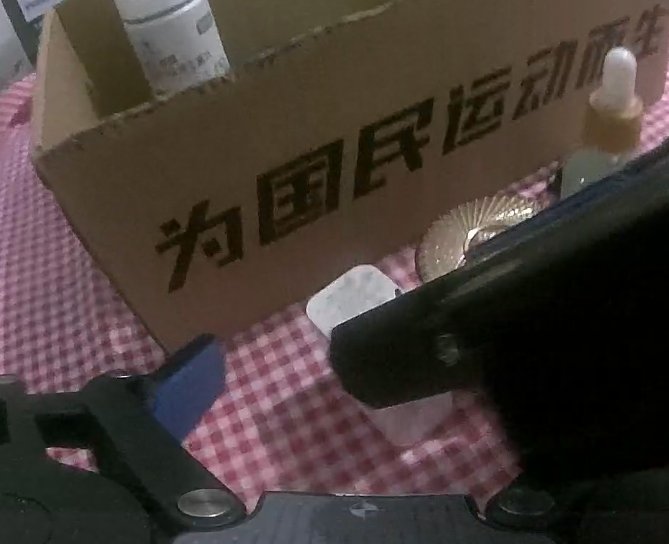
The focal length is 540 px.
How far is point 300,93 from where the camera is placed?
160 mm

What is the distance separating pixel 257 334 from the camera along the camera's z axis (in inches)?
8.76

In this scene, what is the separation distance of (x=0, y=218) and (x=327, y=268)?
0.828ft

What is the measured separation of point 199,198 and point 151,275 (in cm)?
3.3

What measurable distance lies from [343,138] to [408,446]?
10.8cm

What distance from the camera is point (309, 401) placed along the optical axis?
19.9cm

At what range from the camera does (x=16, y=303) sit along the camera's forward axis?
265 mm

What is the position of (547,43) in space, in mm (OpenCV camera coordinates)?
(88, -93, 196)

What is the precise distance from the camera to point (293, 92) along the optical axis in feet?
0.522

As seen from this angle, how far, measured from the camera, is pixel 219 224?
178mm

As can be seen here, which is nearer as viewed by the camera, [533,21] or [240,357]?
[533,21]

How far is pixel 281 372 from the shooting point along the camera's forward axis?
210mm

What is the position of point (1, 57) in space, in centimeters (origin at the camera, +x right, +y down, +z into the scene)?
(-110.2, -66.0, 141.4)

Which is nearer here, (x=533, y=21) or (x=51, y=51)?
(x=533, y=21)

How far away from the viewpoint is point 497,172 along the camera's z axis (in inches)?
9.17

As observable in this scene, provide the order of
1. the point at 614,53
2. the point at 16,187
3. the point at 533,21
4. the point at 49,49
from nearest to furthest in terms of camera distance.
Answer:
the point at 614,53, the point at 533,21, the point at 49,49, the point at 16,187

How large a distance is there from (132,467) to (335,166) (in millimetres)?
134

